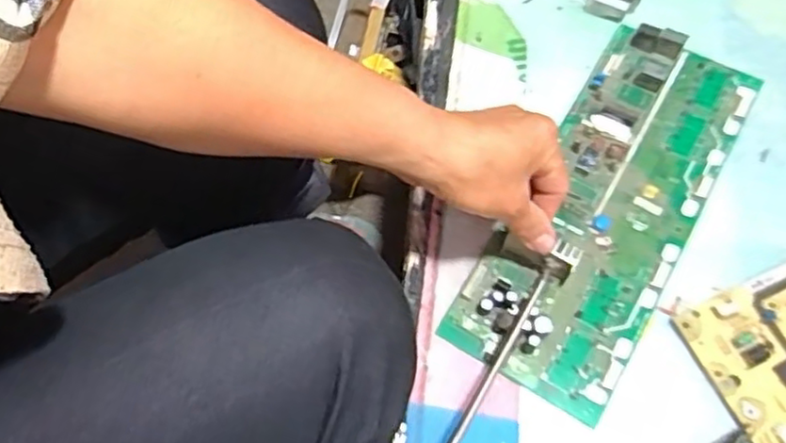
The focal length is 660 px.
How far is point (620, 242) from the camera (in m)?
0.448
